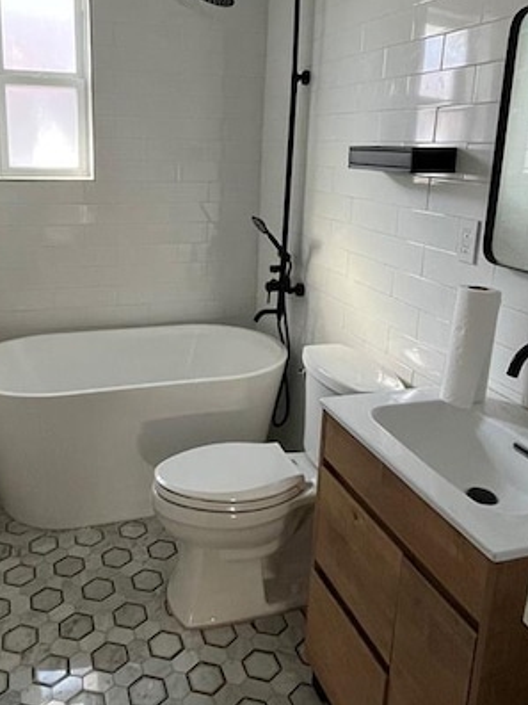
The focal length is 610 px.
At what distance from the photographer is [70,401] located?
2.23 m

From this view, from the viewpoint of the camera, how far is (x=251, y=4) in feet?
8.94

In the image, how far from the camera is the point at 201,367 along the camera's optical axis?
120 inches

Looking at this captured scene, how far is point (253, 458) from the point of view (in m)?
2.04

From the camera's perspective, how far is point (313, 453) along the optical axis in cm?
208

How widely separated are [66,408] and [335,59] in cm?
169

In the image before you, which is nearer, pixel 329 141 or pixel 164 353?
pixel 329 141

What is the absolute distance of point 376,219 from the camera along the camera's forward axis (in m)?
2.15

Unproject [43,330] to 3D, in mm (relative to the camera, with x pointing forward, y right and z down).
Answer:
(2832, -1070, -123)

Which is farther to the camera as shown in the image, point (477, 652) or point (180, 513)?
point (180, 513)

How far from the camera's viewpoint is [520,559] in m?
1.11

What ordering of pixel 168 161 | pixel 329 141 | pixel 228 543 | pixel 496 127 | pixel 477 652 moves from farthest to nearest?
pixel 168 161, pixel 329 141, pixel 228 543, pixel 496 127, pixel 477 652

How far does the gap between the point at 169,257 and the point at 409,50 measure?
1.52m

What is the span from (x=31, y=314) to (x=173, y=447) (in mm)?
977

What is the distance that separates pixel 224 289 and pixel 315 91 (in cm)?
109

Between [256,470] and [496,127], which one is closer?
[496,127]

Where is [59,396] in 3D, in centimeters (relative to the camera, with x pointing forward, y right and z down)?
(222, -77, 15)

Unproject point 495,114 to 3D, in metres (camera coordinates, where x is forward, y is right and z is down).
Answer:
(1.59, 0.60, -0.64)

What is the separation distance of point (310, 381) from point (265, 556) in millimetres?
585

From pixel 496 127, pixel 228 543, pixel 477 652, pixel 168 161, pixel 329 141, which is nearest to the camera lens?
pixel 477 652

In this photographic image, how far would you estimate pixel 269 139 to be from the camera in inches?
113

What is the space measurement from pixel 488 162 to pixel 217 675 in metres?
1.63

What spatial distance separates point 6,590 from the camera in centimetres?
212
